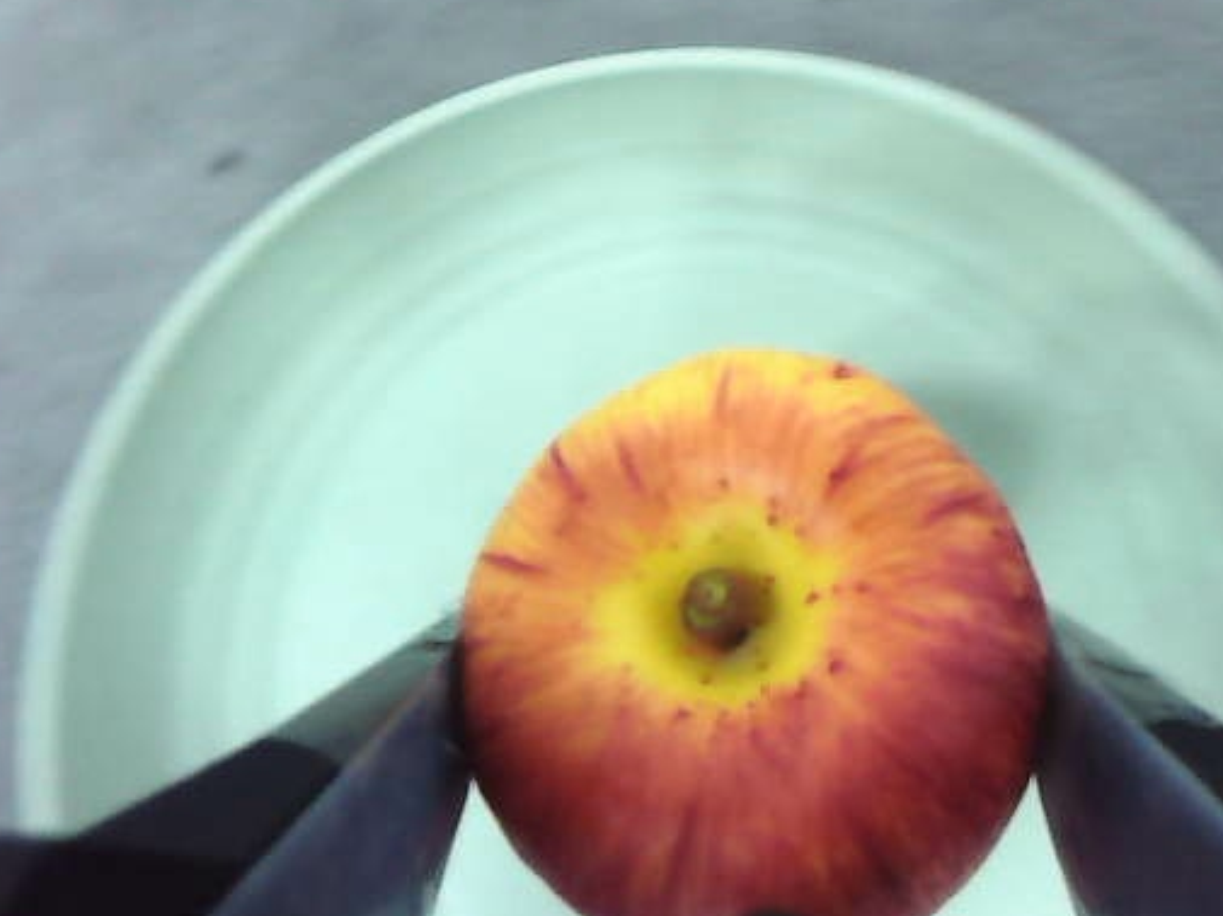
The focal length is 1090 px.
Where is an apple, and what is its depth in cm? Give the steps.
Location: (754, 621)
Edge pixels: (542, 877), (963, 455)
Apparent size = sqrt((963 - 542)**2 + (877 - 455)**2) = 596 px
Real size ~ 6.0 cm
Depth = focal length * real size / apparent size = 1090 * 6.0 / 596 = 11.0 cm
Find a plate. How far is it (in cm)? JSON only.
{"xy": [308, 451], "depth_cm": 19.7}
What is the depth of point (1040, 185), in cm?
18.9
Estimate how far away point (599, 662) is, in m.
0.108
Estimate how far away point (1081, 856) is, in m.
0.111
